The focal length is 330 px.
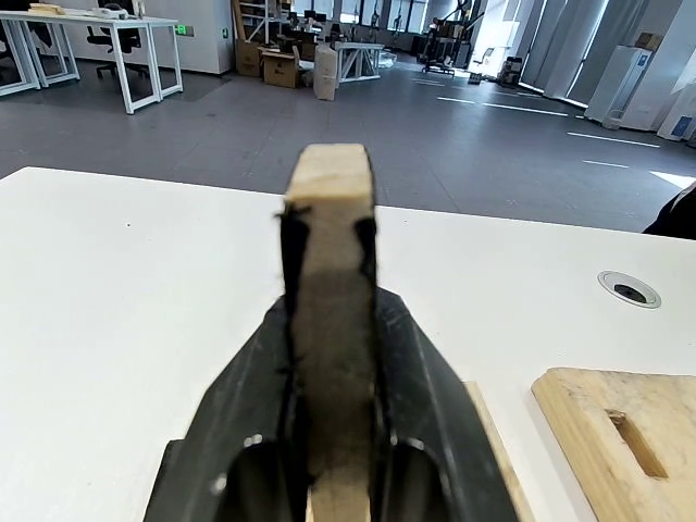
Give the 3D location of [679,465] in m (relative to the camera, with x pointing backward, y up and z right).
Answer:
(-0.171, -0.100, 0.176)

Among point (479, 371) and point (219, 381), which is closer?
point (219, 381)

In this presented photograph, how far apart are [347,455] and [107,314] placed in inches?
9.53

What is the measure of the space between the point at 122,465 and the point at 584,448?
9.64 inches

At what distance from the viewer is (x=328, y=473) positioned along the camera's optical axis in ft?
0.229

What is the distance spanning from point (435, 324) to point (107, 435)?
0.226 m

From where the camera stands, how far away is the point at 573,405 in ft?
0.643

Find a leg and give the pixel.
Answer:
[330,174]

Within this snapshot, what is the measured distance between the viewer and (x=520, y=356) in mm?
255

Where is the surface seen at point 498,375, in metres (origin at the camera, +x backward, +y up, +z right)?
(-0.236, -0.070, 0.108)

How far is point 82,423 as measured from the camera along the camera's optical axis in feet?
0.582

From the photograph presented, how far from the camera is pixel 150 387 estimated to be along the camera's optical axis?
19.9cm

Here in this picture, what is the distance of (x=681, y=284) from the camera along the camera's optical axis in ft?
1.221

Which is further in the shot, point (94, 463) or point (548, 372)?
point (548, 372)

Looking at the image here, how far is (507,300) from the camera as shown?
309mm

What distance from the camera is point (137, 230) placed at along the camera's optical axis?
0.321 m

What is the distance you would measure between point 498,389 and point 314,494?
0.193 m

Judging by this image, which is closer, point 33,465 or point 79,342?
point 33,465
